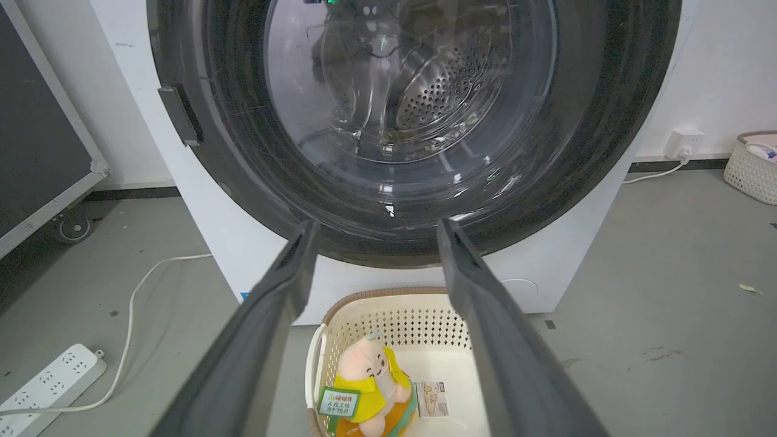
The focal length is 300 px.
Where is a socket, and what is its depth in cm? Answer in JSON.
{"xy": [683, 137], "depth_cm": 90.4}
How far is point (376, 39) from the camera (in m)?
0.324
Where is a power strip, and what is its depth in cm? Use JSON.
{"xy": [74, 371], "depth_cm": 53.8}
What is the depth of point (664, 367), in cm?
51.5
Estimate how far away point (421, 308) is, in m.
0.517
